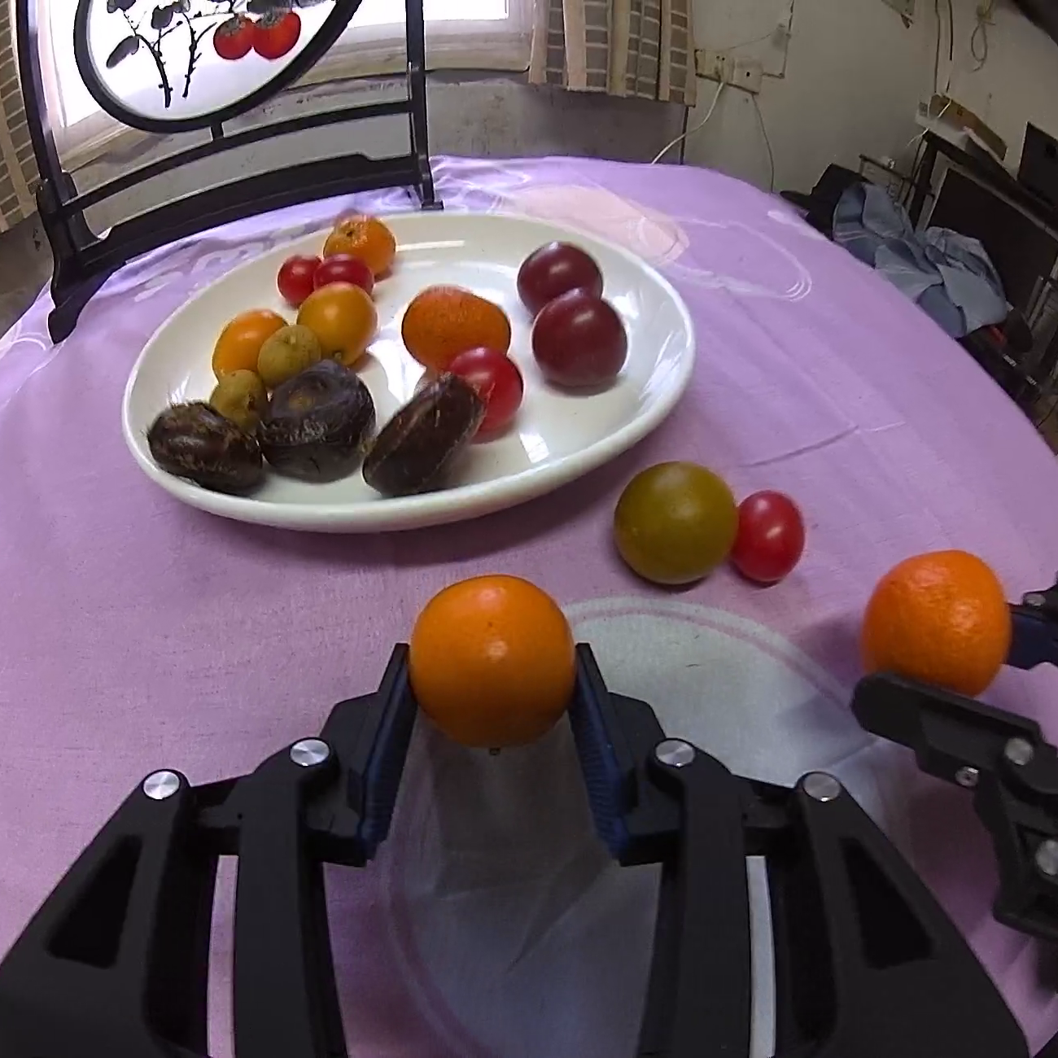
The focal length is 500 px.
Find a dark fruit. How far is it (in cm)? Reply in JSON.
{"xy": [196, 442], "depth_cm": 13.2}
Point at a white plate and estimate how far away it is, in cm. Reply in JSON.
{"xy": [562, 435], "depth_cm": 18.3}
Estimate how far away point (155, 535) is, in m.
0.161
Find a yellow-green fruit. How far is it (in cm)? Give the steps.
Position in the image: (675, 516)
Edge pixels: (675, 462), (675, 584)
Apparent size = 584 - 462 = 122 px
True size: about 3.6 cm
Distance = focal length * true size / apparent size = 500 * 3.6 / 122 = 14.8 cm
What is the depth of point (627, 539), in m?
0.142
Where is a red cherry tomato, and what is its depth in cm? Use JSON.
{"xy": [771, 526], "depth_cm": 14.0}
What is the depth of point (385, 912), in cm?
9.6
